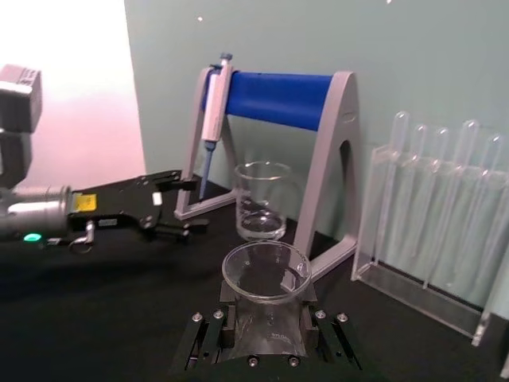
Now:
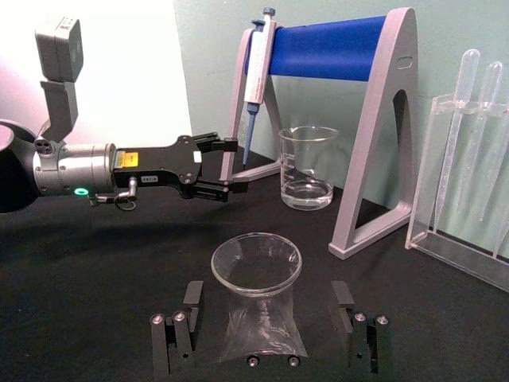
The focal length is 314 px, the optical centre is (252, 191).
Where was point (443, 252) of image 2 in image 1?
[383, 283]
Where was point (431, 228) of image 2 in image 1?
[373, 260]
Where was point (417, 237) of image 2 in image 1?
[361, 269]
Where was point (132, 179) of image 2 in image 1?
[90, 223]
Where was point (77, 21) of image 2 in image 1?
[39, 72]
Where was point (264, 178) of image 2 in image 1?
[220, 209]
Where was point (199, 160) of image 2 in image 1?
[159, 202]
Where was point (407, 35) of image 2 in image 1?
[350, 94]
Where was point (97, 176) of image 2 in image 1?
[51, 221]
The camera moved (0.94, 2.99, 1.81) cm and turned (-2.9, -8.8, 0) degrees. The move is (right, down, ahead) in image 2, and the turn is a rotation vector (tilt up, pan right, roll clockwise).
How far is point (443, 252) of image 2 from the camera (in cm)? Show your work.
Match in image 1: (383, 283)
Lens distortion: small
Corrected for the turn = (383, 283) rotated by (2.9, 8.8, 0) degrees = (442, 273)
Shift in y = 273 - 252 = 21 px
Pixels from centre = 273 - 191 = 82 px
Depth = (focal length * move down - pixels from centre * move ahead) / shift = (314 * 2.99 - 82 * 1.81) / 21 = (938.86 - 148.42) / 21 = 790.44 / 21 = 37.6 cm
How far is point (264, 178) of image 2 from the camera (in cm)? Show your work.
Match in image 1: (220, 209)
Lens distortion: small
Corrected for the turn = (220, 209) rotated by (2.9, 8.8, 0) degrees = (268, 193)
Shift in y = 193 - 178 = 15 px
Pixels from centre = 193 - 191 = 2 px
Depth = (focal length * move down - pixels from centre * move ahead) / shift = (314 * 2.99 - 2 * 1.81) / 15 = (938.86 - 3.62) / 15 = 935.24 / 15 = 62.3 cm
